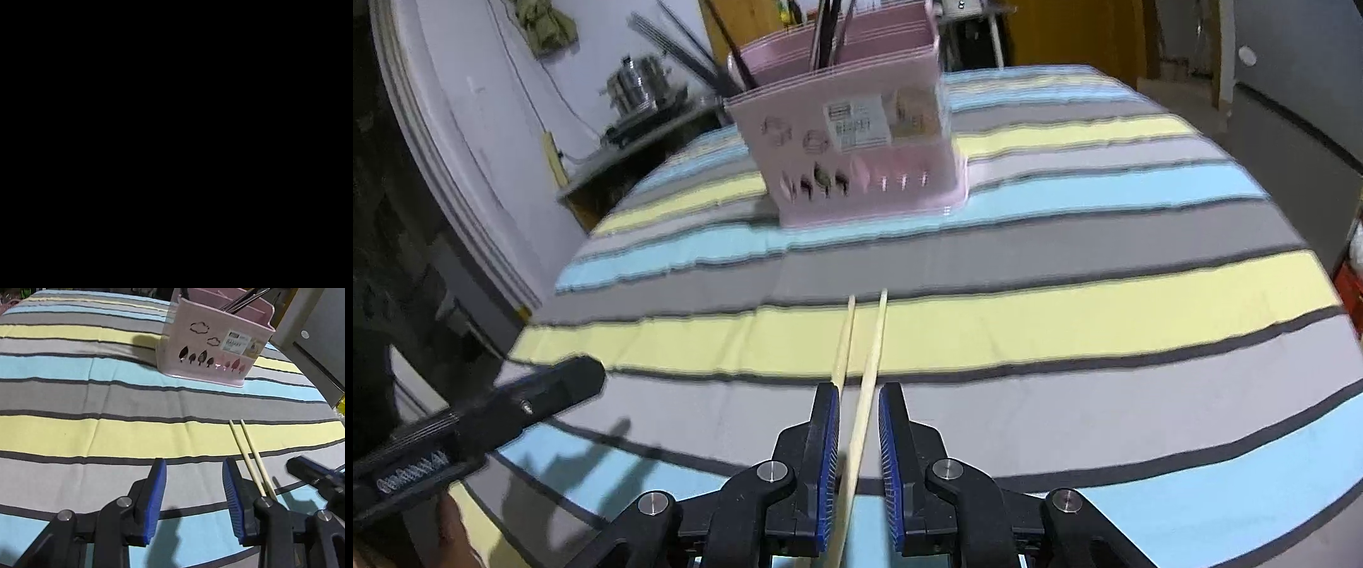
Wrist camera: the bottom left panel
<question>Which is further into the scene, the pink caddy @ (x=216, y=343) or the tabletop @ (x=48, y=389)? Reply in plain English.</question>
<answer>I'd go with the pink caddy.</answer>
<question>please estimate depth for the spot at pixel (x=67, y=429)
Reply in plain English.</question>
<answer>18.1 cm, roughly.</answer>
<question>Where along the depth axis is the spot at pixel (x=245, y=427), counting from the camera? Reply in plain English.</question>
<answer>It's about 25.3 cm away.</answer>
<question>Is it the case that the spot at pixel (x=101, y=447) is closer to the camera than the spot at pixel (x=138, y=540)?</question>
<answer>nope</answer>
<question>Give the depth of the spot at pixel (x=139, y=486) relative to the camera. Reply in plain English.</question>
<answer>That's 9.9 cm.</answer>
<question>Identify the one closer to the camera: the spot at pixel (x=177, y=499) or the spot at pixel (x=306, y=351). Reply in plain English.</question>
<answer>It looks like the spot at pixel (x=177, y=499) is nearer.</answer>
